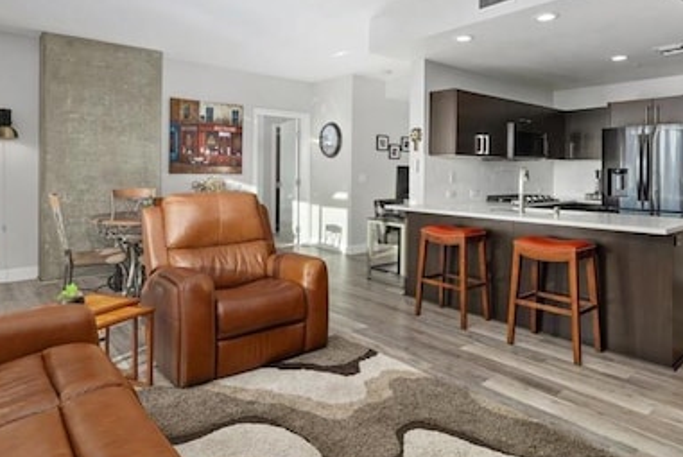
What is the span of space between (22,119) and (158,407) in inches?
170

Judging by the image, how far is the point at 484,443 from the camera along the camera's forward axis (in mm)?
2193

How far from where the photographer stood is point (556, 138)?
6.07 metres

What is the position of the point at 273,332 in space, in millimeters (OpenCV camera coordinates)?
(-386, 594, 3021)

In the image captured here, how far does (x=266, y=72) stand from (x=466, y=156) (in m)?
3.44

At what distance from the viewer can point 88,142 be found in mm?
5659

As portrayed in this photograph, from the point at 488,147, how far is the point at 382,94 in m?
2.79

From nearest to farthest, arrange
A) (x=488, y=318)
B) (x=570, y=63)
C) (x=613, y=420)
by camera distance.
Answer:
(x=613, y=420) < (x=488, y=318) < (x=570, y=63)

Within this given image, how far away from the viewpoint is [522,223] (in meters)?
3.69

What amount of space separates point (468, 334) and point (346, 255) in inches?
138

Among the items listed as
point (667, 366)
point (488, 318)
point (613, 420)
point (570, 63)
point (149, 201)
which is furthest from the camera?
point (149, 201)

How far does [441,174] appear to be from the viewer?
16.8 ft

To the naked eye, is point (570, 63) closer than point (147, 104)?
Yes

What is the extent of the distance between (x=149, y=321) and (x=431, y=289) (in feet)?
8.35

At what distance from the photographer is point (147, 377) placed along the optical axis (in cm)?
287

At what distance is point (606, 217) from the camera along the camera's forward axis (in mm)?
3445

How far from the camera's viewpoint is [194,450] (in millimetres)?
2216

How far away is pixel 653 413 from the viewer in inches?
95.6

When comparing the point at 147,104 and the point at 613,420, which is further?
the point at 147,104

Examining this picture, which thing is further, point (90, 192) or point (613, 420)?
point (90, 192)

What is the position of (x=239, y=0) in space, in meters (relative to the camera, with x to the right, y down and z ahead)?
(-0.87, -1.97, 4.05)

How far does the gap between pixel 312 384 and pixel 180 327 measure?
2.54ft

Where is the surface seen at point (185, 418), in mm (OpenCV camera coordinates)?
(-713, 868, 2477)
